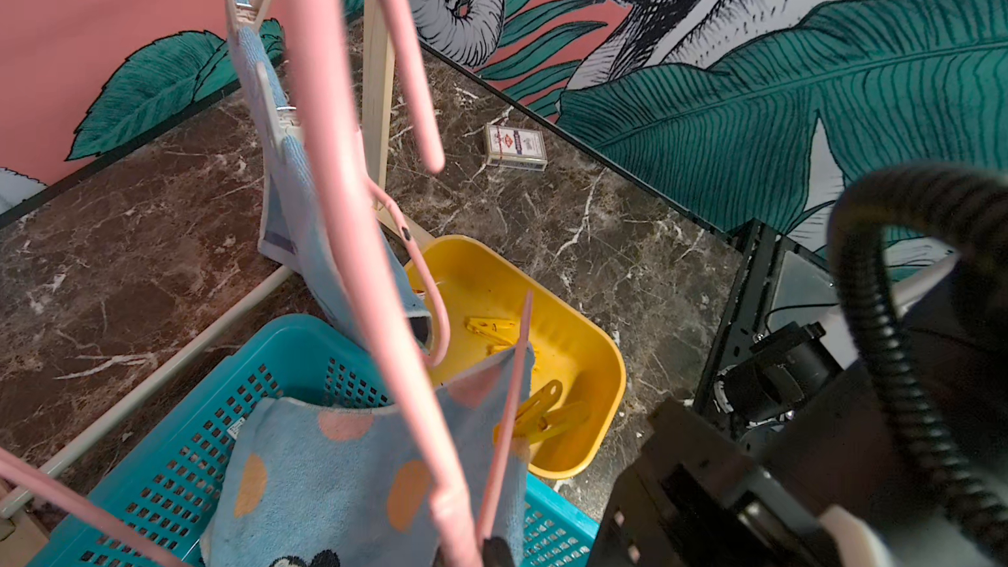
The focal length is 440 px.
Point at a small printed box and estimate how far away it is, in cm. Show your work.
Pixel: (515, 147)
Endpoints: (486, 145), (544, 150)
Size in the image = √((544 − 486)² + (150 − 145)²) = 58 px
True size ≈ 8.7 cm
Distance = focal length × true size / size in the image = 440 × 8.7 / 58 = 66.0 cm
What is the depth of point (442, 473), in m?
0.07
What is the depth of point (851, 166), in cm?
57.9
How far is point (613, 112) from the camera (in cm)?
70.3
